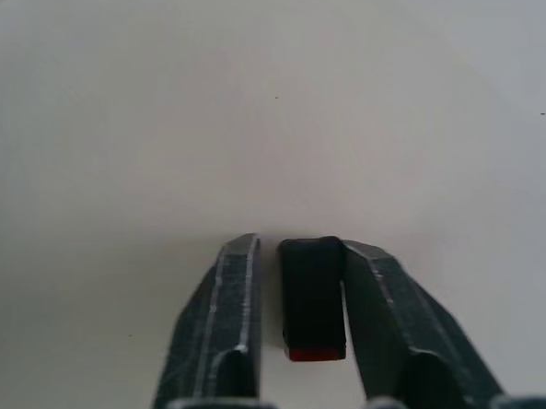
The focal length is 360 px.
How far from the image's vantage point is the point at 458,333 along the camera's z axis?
63 mm

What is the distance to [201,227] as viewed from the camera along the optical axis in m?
0.10

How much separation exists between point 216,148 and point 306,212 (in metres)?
0.03

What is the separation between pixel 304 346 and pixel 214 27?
0.10 m

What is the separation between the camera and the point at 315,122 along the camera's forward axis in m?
0.11

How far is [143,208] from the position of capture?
4.04 inches

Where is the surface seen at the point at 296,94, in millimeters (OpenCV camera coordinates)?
(7, -34, 112)

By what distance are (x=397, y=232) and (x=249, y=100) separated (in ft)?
0.19

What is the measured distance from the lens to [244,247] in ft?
0.28

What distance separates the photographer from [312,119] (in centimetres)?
11.1

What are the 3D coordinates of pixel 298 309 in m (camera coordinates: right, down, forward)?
(0.007, 0.027, 0.095)

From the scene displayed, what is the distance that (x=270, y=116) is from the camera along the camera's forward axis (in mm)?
111

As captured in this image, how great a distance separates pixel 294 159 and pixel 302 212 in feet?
0.05

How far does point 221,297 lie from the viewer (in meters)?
0.07

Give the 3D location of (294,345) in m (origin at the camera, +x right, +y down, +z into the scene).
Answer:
(0.006, 0.037, 0.095)

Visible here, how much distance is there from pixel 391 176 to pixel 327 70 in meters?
0.04

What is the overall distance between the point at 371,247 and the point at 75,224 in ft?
0.26

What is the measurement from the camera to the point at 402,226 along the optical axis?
108mm
